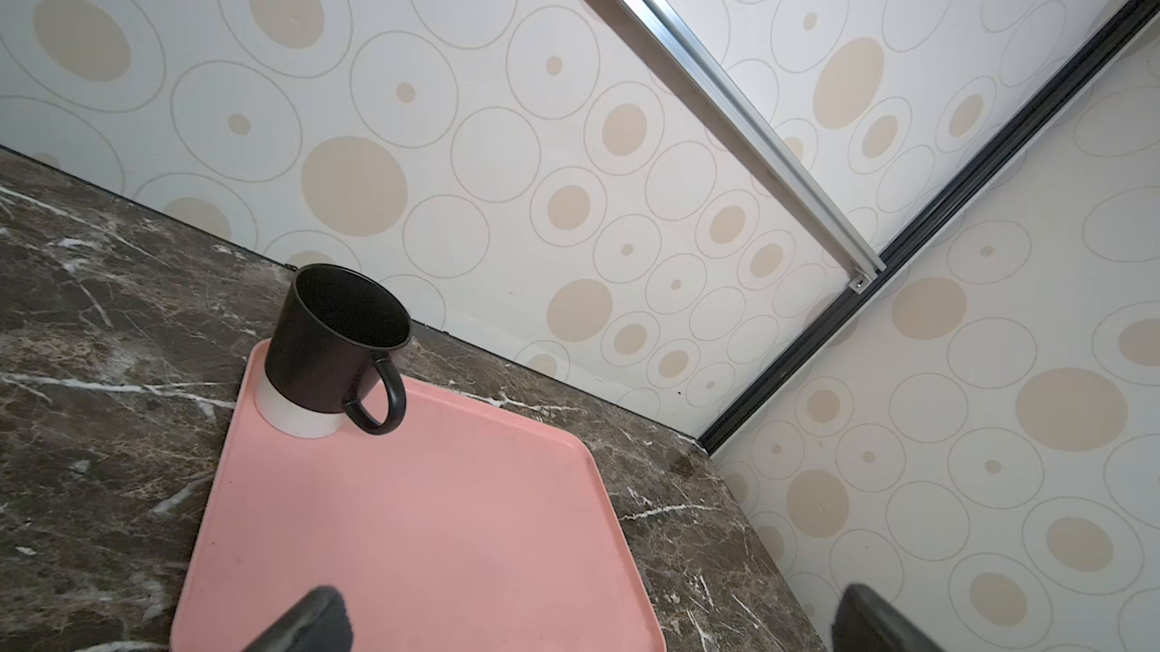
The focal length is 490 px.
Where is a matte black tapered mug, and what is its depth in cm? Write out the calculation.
Pixel: (335, 377)
Endpoints: (272, 337), (400, 375)
Apparent size = √((400 - 272)² + (375 - 337)²) = 134 px
True size ≈ 9.0 cm
Depth = focal length · true size / apparent size = 490 · 9.0 / 134 = 32.9 cm
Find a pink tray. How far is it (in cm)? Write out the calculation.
Pixel: (456, 521)
Endpoints: (206, 508), (659, 626)
Apparent size = √((659 - 206)² + (626 - 508)²) = 468 px
True size ≈ 38.3 cm
Depth = focal length · true size / apparent size = 490 · 38.3 / 468 = 40.1 cm
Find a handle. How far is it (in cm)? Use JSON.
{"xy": [378, 427], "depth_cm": 35.8}
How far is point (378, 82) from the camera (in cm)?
48.7
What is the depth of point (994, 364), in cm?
70.7
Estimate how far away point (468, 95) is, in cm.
51.9
